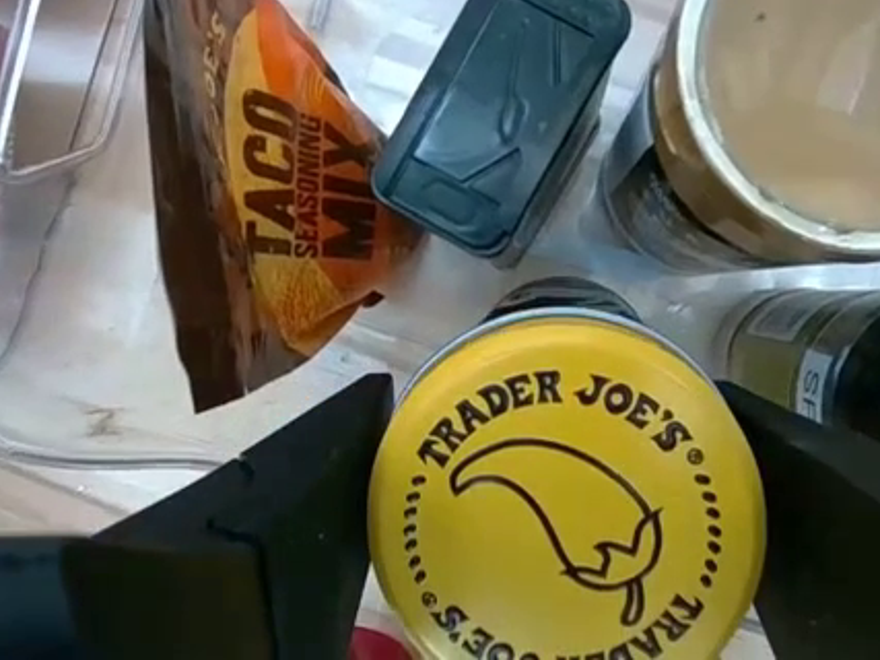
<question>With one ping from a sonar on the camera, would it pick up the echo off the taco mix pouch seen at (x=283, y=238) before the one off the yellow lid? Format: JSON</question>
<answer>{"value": "no"}</answer>
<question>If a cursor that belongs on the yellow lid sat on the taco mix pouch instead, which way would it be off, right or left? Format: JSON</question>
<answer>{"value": "left"}</answer>
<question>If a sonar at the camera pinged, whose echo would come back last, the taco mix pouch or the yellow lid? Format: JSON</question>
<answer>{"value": "the taco mix pouch"}</answer>
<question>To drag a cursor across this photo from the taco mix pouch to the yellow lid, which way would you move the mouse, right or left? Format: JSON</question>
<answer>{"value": "right"}</answer>
